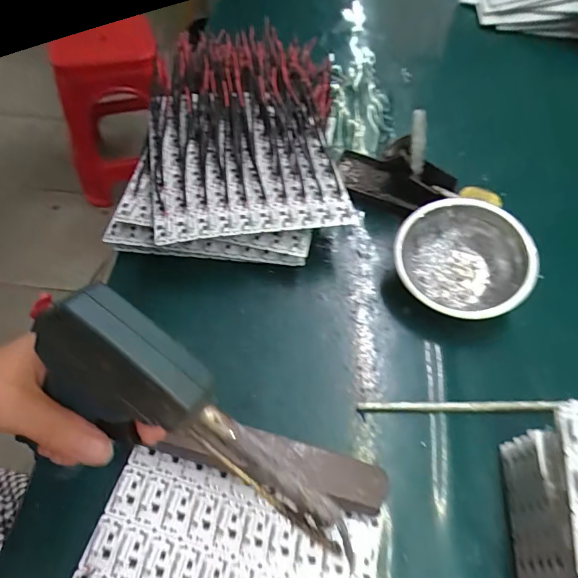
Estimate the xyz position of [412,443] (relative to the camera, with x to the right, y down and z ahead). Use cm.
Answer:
(10.1, 12.7, 34.8)

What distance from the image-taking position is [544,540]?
0.287 m

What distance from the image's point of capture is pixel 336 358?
38.3 centimetres

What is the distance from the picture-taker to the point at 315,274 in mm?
445

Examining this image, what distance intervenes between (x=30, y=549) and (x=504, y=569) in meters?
0.335

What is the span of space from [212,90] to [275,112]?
79 mm

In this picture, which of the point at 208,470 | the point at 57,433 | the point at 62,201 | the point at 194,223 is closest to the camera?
the point at 57,433

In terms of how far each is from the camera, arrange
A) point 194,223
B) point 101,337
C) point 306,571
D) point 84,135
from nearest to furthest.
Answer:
point 101,337, point 306,571, point 194,223, point 84,135

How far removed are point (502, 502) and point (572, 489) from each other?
75mm

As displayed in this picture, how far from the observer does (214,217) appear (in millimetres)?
404

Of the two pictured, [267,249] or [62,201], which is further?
[62,201]

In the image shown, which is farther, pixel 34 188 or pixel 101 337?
pixel 34 188

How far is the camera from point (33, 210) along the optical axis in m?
1.492

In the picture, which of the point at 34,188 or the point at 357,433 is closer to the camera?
the point at 357,433

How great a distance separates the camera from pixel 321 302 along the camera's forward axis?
0.422 meters

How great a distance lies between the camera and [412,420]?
1.176ft

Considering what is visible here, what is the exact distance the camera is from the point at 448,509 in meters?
0.326

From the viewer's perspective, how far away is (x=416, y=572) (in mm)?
303

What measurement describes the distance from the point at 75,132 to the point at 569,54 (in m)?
1.217

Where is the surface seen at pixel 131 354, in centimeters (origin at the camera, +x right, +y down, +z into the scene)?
(-7.0, 2.9, 18.9)

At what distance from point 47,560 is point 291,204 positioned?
34.8 cm

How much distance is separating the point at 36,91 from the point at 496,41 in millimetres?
1173

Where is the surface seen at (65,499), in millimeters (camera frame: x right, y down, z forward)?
(-163, 154, 310)
